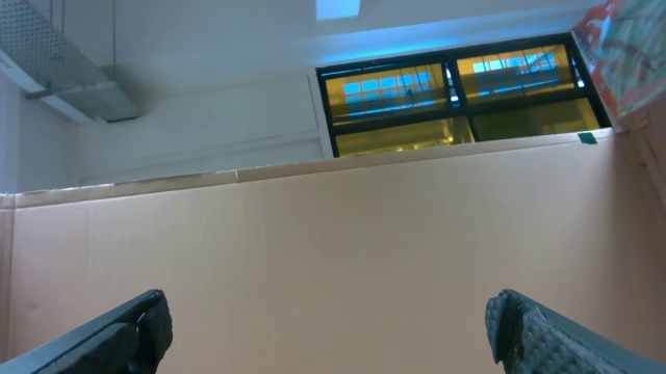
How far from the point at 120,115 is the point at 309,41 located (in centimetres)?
158.4

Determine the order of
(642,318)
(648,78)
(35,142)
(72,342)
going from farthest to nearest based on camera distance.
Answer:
(35,142), (648,78), (642,318), (72,342)

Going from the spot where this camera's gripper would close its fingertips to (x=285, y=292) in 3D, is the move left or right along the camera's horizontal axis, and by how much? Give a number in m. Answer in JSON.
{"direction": "left", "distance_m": 0.108}

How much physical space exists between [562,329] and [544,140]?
1038 millimetres

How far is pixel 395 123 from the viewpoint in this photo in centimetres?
268.1

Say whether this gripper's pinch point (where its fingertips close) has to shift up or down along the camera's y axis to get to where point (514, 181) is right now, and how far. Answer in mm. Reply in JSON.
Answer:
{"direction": "up", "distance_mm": 52}

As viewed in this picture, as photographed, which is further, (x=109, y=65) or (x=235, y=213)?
(x=109, y=65)

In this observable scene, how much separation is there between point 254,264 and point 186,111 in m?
2.233

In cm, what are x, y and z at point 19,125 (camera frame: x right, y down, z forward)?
(-204.5, -41.0, 216.7)

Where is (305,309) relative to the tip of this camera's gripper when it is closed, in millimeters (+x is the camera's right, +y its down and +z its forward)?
(-64, 234, 650)

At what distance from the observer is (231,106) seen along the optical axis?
2.642m

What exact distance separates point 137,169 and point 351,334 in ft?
7.720

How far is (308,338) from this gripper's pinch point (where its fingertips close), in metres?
0.700

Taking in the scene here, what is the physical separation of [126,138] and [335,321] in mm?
2505

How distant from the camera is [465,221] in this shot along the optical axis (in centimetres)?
84.4

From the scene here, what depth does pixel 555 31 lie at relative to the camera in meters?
2.714

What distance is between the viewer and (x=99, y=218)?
76.0 centimetres

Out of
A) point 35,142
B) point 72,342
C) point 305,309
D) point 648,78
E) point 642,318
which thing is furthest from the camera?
point 35,142

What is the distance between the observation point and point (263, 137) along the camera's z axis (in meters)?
2.582

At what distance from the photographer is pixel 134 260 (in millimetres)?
738

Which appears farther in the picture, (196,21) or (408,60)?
(408,60)

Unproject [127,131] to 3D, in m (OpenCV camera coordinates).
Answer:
(-1.591, -0.438, 2.573)

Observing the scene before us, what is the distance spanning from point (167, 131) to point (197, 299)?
2.205m

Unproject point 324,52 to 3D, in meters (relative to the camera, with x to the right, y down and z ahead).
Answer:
(-0.081, -1.050, 2.599)

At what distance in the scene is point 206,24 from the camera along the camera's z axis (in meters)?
2.261

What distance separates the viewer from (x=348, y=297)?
76.3 centimetres
